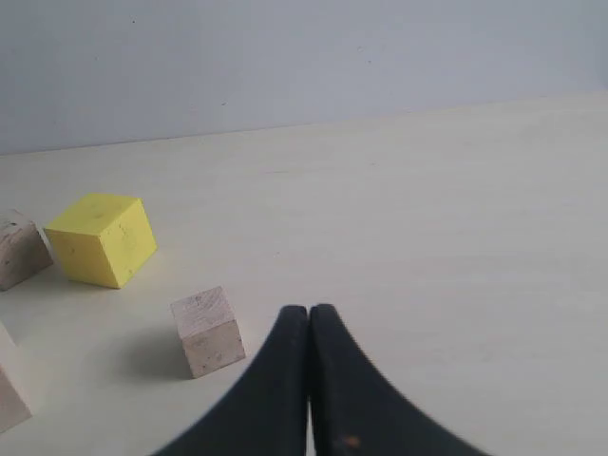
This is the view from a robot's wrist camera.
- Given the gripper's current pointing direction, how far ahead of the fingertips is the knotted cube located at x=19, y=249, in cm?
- 29.9 cm along the approach axis.
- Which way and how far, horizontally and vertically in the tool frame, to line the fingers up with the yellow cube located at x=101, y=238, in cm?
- To line the gripper up with the yellow cube located at x=101, y=238 in its own frame, it should move 16.6 cm to the left and 8.7 cm down.
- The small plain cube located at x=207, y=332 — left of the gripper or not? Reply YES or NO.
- YES.
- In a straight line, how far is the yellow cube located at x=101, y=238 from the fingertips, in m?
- Around 0.321 m to the yellow cube located at x=101, y=238.
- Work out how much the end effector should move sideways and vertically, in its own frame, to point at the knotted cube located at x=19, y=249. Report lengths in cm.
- Aligning the claw with the knotted cube located at x=19, y=249 in the tool frame takes 25.9 cm to the left and 11.4 cm down.
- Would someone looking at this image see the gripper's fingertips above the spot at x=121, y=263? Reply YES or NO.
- NO.
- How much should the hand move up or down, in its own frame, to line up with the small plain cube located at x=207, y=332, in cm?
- In the end effector's frame, the vertical correction needed to align with the small plain cube located at x=207, y=332 is 11.5 cm down.
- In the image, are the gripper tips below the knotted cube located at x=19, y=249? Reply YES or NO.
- YES.
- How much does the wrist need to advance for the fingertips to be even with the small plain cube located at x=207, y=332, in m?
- 0.167 m more.
